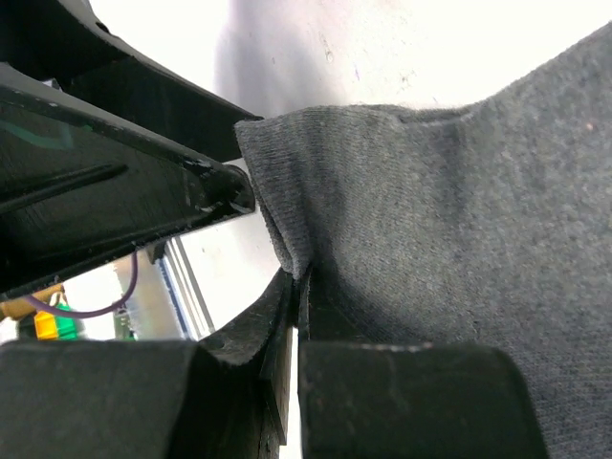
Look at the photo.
Input: Please compute the straight-line distance between point x=451, y=40 and point x=262, y=96.
(1) 21 mm
(2) 35 mm
(3) 58 mm
(4) 97 mm
Output: (4) 97 mm
Input: what's the real distance point x=149, y=221 to point x=222, y=430
(1) 367 mm
(2) 85 mm
(3) 41 mm
(4) 177 mm
Output: (2) 85 mm
Input: Ranking point x=47, y=234 and point x=262, y=96 by distance from the camera, which comes out farther?
(1) point x=47, y=234
(2) point x=262, y=96
Output: (2) point x=262, y=96
Input: Tell me if point x=384, y=105 is nearer to the camera than 50 mm.
(1) No
(2) Yes
Output: (1) No
Input: Determine whether point x=149, y=221 or point x=451, y=40 is closer to the camera.
(1) point x=451, y=40
(2) point x=149, y=221
Output: (1) point x=451, y=40
